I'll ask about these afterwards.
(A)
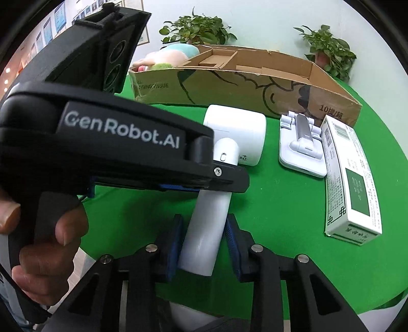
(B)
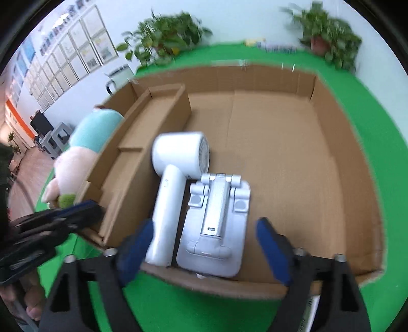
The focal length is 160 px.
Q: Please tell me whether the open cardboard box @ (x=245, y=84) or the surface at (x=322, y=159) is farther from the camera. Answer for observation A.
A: The open cardboard box @ (x=245, y=84)
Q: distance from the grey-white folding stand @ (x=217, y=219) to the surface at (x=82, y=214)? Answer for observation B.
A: Roughly 122 mm
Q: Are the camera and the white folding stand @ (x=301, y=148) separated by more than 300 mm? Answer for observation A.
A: No
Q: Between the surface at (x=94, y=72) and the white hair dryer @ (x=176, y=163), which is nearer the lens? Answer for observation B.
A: The white hair dryer @ (x=176, y=163)
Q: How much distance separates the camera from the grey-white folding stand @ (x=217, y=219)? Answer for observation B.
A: Roughly 145 mm
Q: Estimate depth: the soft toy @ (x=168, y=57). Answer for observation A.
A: Roughly 231 mm
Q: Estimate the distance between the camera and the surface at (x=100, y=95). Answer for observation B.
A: Roughly 1288 mm
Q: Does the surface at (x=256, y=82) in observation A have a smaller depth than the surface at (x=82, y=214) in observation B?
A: No
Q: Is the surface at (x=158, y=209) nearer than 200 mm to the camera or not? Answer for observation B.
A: Yes
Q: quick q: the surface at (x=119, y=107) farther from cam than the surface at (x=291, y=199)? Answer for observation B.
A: Yes
